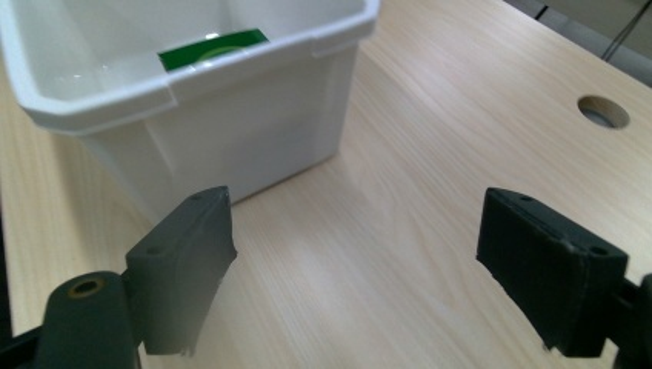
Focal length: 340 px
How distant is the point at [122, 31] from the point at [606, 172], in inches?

approximately 18.1 in

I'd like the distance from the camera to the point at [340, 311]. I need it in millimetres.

approximately 214 mm

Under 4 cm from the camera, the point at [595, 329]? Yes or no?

no

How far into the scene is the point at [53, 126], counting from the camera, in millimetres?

approximately 130 mm

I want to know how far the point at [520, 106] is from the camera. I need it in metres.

approximately 0.334 m

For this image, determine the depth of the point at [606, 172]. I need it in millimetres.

approximately 290 mm

